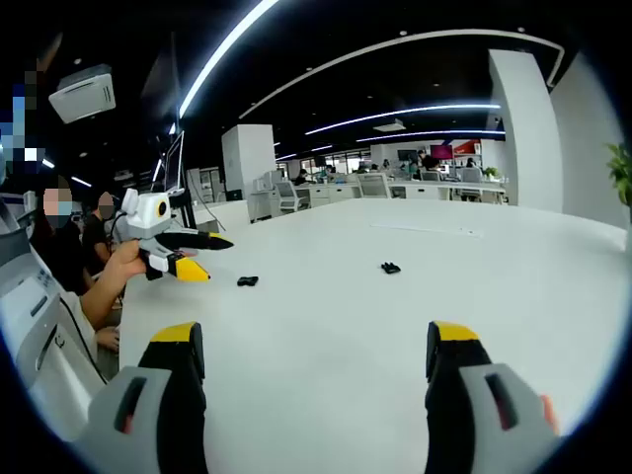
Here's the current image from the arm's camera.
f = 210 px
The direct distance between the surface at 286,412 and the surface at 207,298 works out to 205 millimetres.
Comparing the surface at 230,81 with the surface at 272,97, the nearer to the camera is the surface at 230,81.
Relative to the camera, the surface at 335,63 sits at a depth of 2310 millimetres.
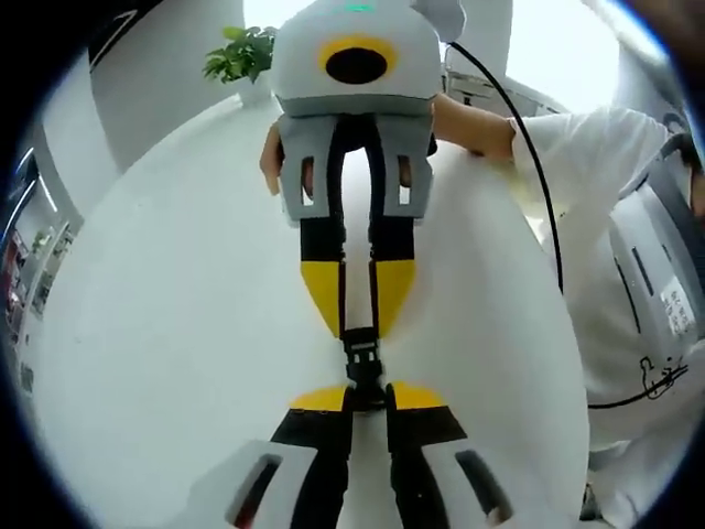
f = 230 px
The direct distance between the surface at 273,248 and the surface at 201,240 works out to 99 millimetres.
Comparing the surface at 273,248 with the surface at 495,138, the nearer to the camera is the surface at 273,248.
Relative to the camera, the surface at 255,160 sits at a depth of 304 millimetres.
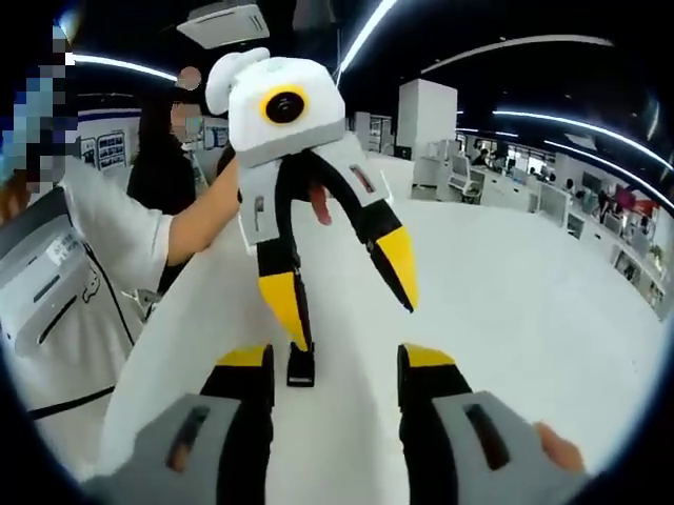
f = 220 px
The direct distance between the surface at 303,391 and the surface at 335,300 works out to 108 millimetres.
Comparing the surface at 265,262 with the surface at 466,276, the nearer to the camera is the surface at 265,262.
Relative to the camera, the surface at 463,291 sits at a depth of 240 millimetres.
